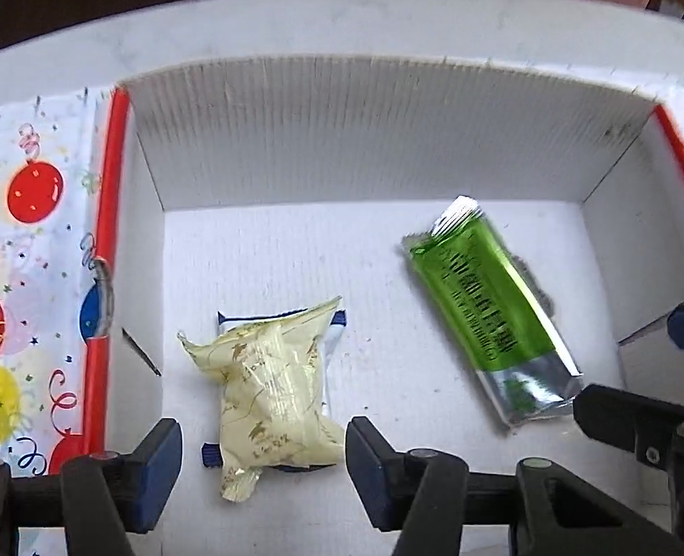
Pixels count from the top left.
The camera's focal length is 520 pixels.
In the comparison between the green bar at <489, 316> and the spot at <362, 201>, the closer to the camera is the green bar at <489, 316>.
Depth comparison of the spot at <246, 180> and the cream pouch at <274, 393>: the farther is the spot at <246, 180>.
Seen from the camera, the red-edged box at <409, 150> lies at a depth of 27.1 centimeters.
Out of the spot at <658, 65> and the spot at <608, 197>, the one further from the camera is the spot at <658, 65>.
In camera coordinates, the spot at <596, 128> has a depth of 26.0 centimeters.
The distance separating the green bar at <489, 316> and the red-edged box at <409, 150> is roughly 9.6 centimeters.
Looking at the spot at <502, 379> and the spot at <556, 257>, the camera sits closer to the spot at <502, 379>.
